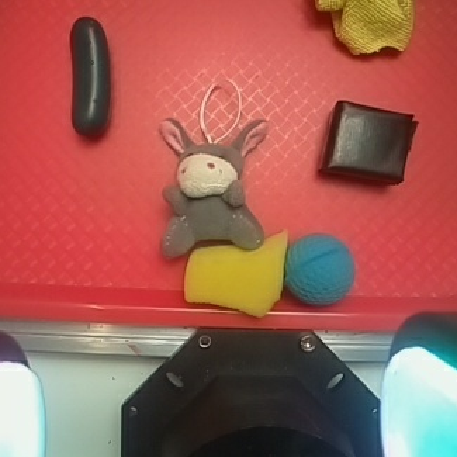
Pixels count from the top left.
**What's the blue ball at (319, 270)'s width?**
0.040 m or so.

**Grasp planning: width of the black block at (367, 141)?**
roughly 0.051 m

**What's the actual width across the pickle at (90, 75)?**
Best guess: 0.023 m.

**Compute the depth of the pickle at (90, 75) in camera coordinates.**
Looks like 0.283 m.

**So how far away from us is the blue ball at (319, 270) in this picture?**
It's about 0.263 m away.

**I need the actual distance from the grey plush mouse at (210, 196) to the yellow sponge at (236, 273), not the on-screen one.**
0.048 m

